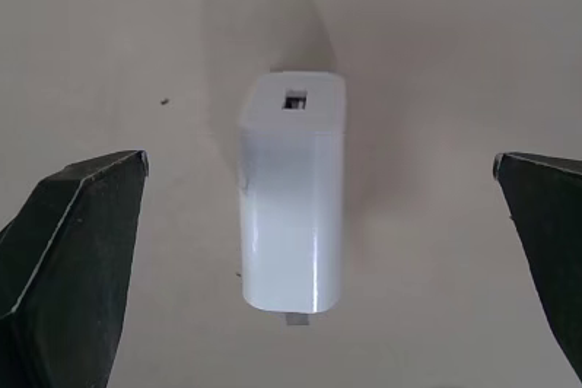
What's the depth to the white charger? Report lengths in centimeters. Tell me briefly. 11.9 cm from the camera.
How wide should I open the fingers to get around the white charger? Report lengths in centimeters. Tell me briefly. Close to 2.1 cm.
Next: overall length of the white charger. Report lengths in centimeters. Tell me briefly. Around 5.7 cm, longest side.
